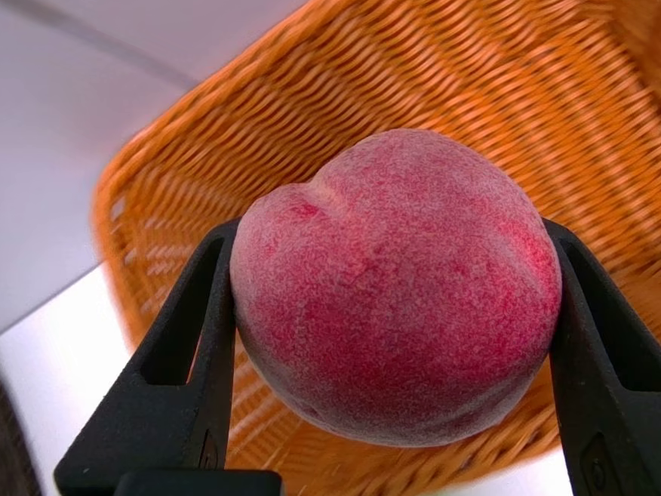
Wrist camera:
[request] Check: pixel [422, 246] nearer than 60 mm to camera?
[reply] No.
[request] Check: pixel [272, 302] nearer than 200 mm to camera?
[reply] Yes.
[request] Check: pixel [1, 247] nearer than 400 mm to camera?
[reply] Yes.
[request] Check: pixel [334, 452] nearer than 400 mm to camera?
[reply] Yes.
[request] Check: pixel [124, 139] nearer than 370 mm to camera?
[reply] Yes.
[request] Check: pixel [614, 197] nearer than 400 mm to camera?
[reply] Yes.
